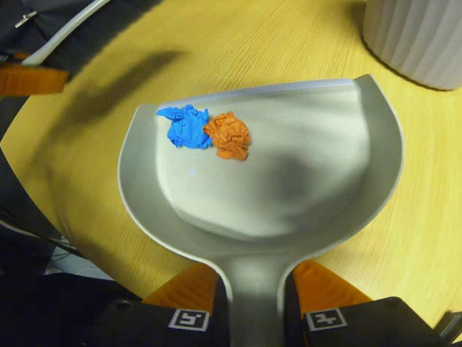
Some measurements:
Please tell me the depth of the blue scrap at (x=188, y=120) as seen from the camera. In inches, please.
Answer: 7.0 inches
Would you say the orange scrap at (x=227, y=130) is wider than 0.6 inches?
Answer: yes
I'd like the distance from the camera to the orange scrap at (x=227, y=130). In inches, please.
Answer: 6.7 inches
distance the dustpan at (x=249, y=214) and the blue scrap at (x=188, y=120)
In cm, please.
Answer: 9.7 centimetres
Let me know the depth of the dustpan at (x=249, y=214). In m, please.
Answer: 0.149 metres
